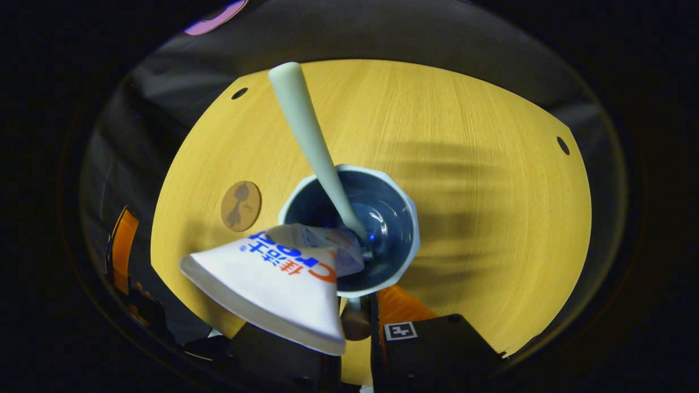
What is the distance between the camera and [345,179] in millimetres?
111

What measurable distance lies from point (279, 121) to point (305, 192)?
0.771 ft

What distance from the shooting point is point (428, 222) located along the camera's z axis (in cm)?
18.3

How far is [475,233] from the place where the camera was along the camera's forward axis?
16.8 centimetres

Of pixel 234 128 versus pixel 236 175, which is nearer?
pixel 236 175

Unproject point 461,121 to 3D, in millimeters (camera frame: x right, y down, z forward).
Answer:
(169, -130, 213)

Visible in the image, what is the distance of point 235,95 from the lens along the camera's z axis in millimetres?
344

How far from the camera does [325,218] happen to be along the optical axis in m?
0.132

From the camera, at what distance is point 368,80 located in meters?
0.267

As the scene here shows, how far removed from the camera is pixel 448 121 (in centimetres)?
21.6

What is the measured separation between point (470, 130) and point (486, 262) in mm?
208

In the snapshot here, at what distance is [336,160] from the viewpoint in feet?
0.733

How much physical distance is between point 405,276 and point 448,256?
0.054 metres

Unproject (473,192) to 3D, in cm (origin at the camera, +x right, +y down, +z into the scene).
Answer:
(15.1, -0.7, 18.2)

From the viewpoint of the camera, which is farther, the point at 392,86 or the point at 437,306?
the point at 392,86

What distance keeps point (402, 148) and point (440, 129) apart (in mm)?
71

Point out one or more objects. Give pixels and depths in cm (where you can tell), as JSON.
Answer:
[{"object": "paste", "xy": [274, 279]}, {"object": "brush", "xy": [310, 138]}, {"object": "coaster", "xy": [240, 206], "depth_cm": 22.9}, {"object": "cup", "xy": [394, 231]}]
